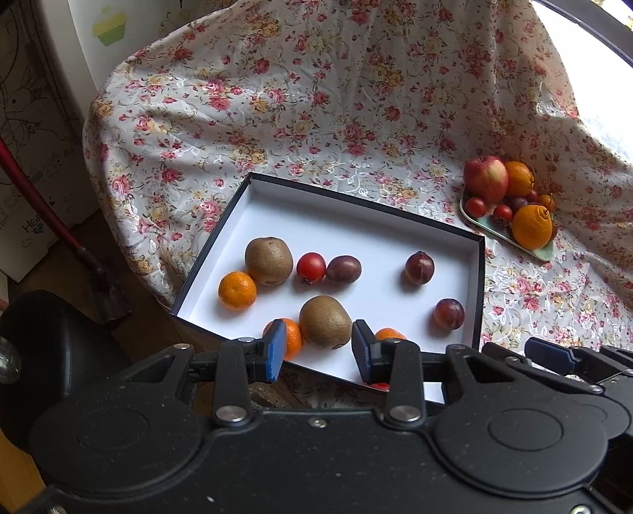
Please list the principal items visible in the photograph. Assorted fruit, tomatoes, tray, plate, floral cloth, black gripper
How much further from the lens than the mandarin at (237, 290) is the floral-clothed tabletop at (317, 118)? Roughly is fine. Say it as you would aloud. Five inches
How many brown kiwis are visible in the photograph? There are two brown kiwis.
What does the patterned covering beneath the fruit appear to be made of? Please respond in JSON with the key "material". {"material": "fabric"}
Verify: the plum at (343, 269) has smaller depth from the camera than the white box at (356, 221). Yes
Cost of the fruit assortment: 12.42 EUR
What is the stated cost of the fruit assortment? 12.42 EUR
